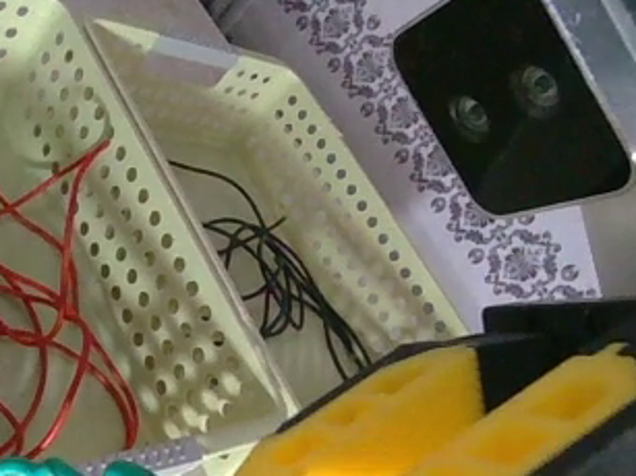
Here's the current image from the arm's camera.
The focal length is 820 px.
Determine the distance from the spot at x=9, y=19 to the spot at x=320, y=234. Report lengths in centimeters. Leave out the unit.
27.0
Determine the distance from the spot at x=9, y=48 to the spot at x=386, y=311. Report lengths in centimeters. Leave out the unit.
30.4
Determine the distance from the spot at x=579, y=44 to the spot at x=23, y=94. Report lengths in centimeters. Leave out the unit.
41.1
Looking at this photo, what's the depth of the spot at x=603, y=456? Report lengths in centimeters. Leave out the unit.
9.5
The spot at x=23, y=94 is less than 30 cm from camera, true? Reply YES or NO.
NO
